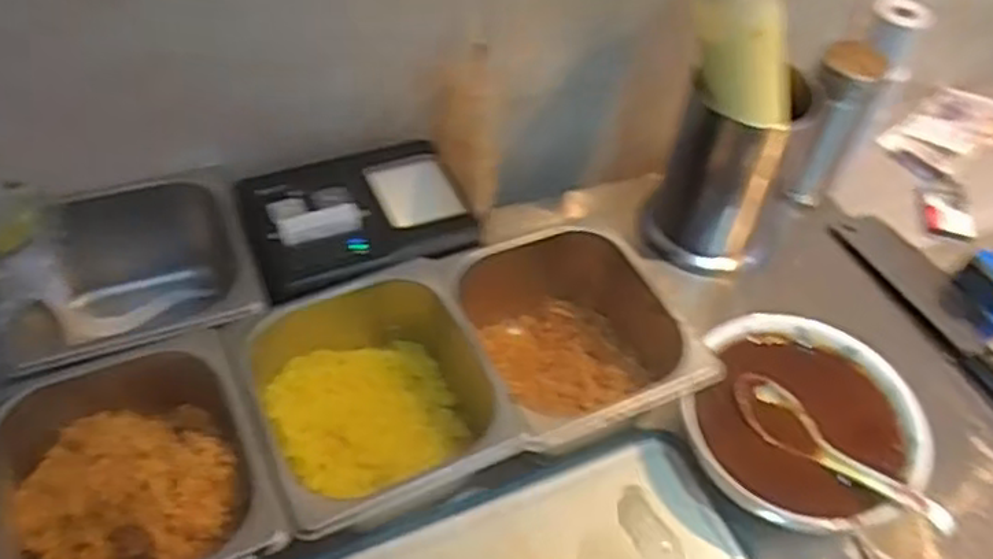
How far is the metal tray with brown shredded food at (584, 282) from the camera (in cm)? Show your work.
Edges: (540, 230), (630, 420)
Physical span across the line of sight ≈ 16.1 cm
Span in pixels = √((630 - 540)² + (420 - 230)²) = 210 px
Focal length ≈ 880 px
Distance from the camera = focal length · physical span / span in pixels = 880 · 16.1 / 210 = 67.5 cm
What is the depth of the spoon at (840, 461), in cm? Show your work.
Edges: (737, 377), (947, 535)
Physical span across the line of sight ≈ 18.9 cm
Span in pixels = √((947 - 737)² + (535 - 377)²) = 263 px
Distance from the camera = focal length · physical span / span in pixels = 880 · 18.9 / 263 = 63.2 cm
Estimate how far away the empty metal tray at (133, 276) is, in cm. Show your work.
Edges: (0, 303), (245, 237)
Physical span across the line of sight ≈ 19.7 cm
Span in pixels = √((245 - 0)² + (303 - 237)²) = 254 px
Distance from the camera = focal length · physical span / span in pixels = 880 · 19.7 / 254 = 68.3 cm
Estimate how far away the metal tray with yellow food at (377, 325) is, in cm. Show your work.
Edges: (268, 462), (491, 368)
Physical span across the line of sight ≈ 17.1 cm
Span in pixels = √((491 - 268)² + (462 - 368)²) = 242 px
Distance from the camera = focal length · physical span / span in pixels = 880 · 17.1 / 242 = 62.2 cm
